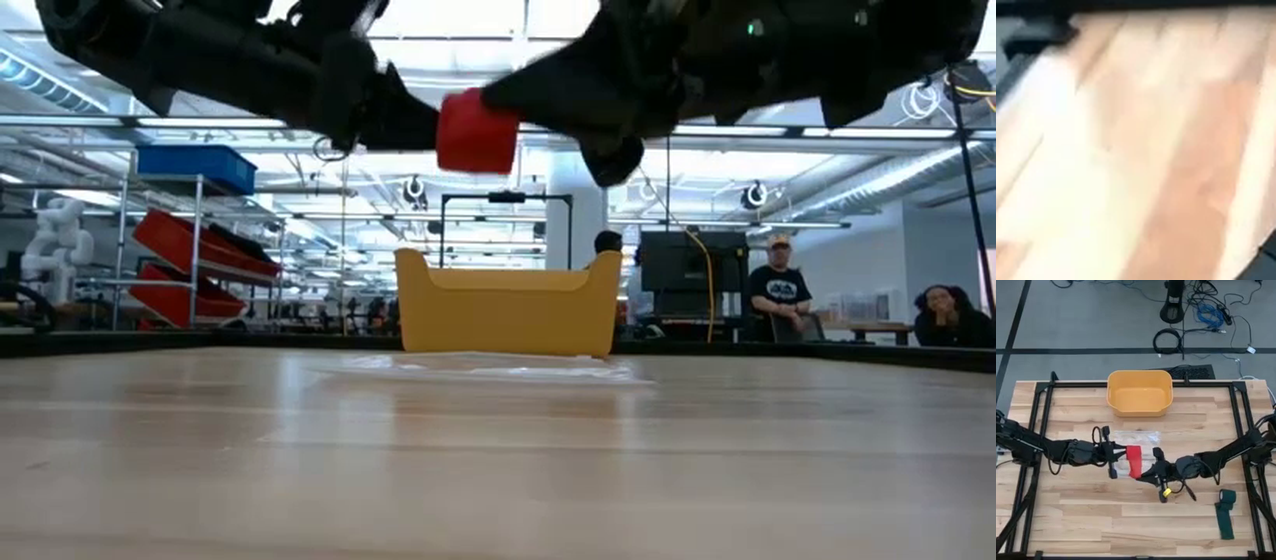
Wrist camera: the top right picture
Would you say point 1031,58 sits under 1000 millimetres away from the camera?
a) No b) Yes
b
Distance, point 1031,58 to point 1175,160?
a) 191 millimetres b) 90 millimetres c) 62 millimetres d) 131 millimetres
a
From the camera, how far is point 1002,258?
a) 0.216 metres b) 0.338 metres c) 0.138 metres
b
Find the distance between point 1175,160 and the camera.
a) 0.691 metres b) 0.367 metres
b
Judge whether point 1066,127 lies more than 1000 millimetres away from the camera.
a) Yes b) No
b
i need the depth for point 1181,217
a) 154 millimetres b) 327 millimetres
b
